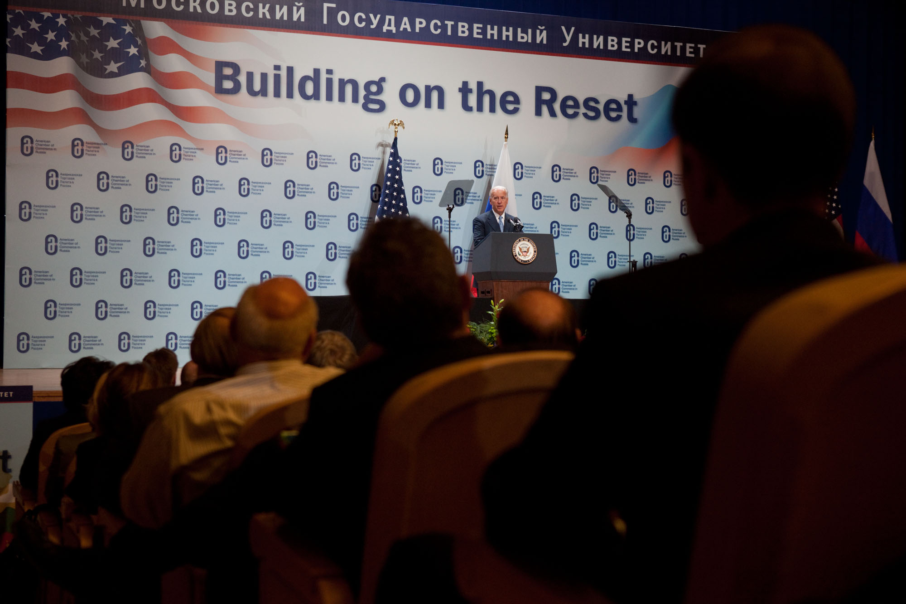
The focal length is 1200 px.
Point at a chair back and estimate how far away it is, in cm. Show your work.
Location: (448, 445)
Edge pixels: (359, 599), (532, 351)
Size in the image = sqrt((532 - 359)^2 + (599 - 351)^2) = 302 px
Actual size ≈ 72.0 cm
Distance from the camera = focal length * actual size / size in the image = 1200 * 72.0 / 302 = 286.1 cm
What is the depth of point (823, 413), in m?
2.49
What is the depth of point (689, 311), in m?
2.61
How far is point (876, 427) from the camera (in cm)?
251.4
